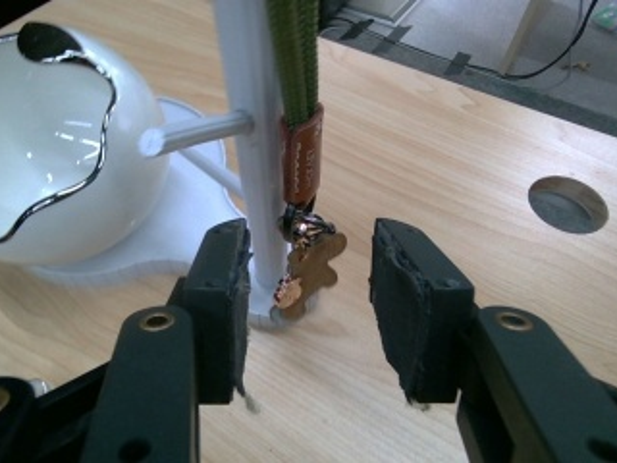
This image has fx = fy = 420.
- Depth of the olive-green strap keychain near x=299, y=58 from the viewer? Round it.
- 4 in
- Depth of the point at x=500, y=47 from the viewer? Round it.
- 59 in
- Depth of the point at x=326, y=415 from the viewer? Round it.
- 9 in
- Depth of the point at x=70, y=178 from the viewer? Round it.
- 10 in
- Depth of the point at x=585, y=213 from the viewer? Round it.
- 12 in
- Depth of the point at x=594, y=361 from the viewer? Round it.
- 9 in
